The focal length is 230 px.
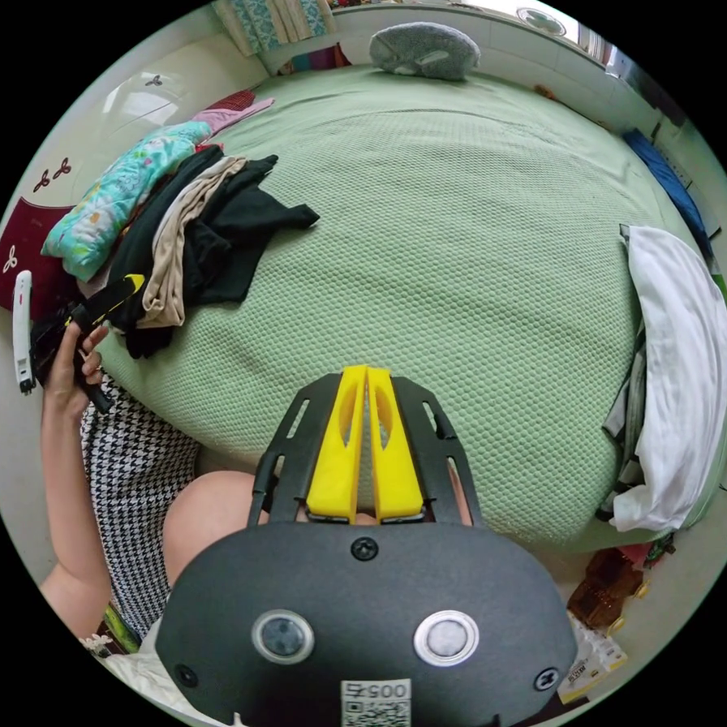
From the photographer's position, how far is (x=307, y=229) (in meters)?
0.277

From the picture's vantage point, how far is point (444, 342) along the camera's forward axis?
22.3 cm

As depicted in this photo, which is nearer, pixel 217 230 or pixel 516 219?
pixel 516 219

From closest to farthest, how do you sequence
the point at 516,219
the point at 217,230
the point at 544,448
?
the point at 544,448
the point at 516,219
the point at 217,230

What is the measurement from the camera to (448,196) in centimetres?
25.4

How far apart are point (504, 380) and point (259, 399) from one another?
276mm

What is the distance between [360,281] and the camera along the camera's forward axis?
25.3 centimetres

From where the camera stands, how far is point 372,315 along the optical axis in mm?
244

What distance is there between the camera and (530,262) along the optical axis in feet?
0.704

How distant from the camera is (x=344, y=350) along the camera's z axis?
24.0cm

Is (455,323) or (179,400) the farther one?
(179,400)

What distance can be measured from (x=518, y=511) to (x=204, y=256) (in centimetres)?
52.3

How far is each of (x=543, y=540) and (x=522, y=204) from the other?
1.503 ft

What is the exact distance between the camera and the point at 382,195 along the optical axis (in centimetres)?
26.9

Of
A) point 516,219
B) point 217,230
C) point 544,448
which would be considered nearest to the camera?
point 544,448

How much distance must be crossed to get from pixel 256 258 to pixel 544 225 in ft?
1.333

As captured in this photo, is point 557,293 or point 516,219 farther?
point 516,219

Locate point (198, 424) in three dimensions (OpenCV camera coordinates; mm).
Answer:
(-256, 90, 287)

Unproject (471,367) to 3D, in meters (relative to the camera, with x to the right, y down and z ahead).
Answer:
(0.109, 0.003, 0.211)

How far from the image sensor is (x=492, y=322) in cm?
21.7

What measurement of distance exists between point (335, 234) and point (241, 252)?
143 mm

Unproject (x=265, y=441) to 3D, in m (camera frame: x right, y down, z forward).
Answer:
(-0.120, 0.093, 0.250)

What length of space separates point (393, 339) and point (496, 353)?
10.9 centimetres
